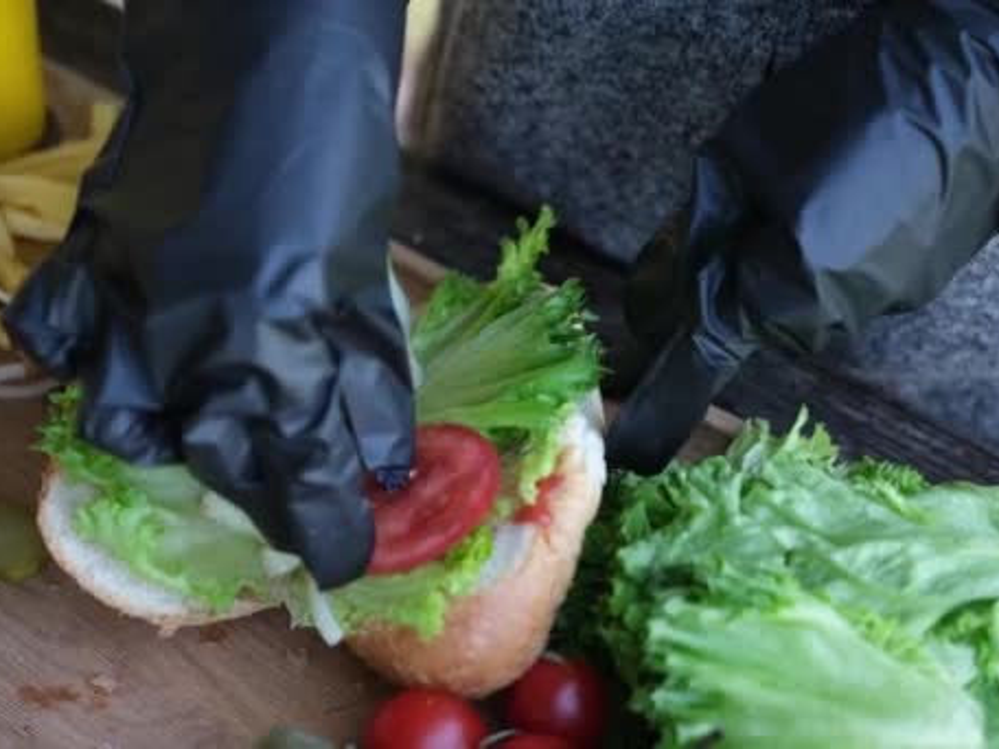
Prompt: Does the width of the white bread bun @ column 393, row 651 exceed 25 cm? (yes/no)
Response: No

